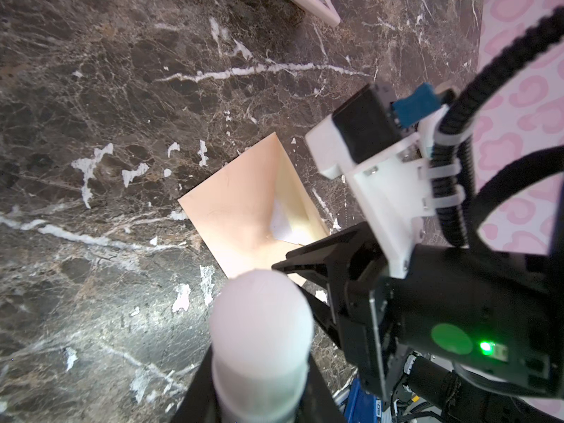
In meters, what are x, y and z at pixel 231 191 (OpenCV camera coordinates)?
(-0.047, -0.017, 0.213)

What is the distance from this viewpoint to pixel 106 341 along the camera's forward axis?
0.161 metres

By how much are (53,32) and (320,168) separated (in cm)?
17.8

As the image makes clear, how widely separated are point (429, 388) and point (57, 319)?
0.537m

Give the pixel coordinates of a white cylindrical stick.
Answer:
(260,322)

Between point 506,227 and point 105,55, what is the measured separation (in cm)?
81.9

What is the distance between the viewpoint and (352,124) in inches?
4.88

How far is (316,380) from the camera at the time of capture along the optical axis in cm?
7.1

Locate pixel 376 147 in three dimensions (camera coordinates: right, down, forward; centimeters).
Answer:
(4.5, -2.9, 12.2)

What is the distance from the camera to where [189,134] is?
187 mm

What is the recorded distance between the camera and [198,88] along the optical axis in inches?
7.38

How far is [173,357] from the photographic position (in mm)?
195

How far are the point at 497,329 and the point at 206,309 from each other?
0.192 metres

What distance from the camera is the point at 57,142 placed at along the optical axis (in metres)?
0.134

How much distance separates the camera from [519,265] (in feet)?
0.407

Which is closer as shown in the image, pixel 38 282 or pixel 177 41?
pixel 38 282

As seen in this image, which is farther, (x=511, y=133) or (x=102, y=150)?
(x=511, y=133)

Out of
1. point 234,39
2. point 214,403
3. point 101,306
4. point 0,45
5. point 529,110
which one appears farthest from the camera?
point 529,110
